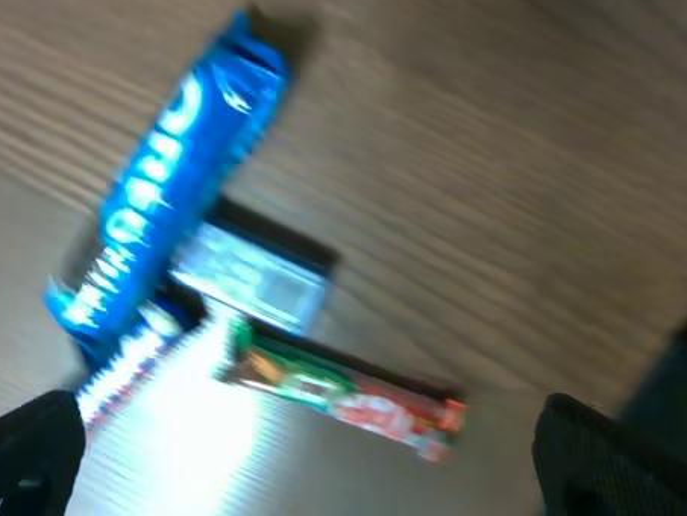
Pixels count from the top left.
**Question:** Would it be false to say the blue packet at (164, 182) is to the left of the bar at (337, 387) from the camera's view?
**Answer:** no

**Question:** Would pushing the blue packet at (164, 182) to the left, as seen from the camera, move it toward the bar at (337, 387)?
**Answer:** no

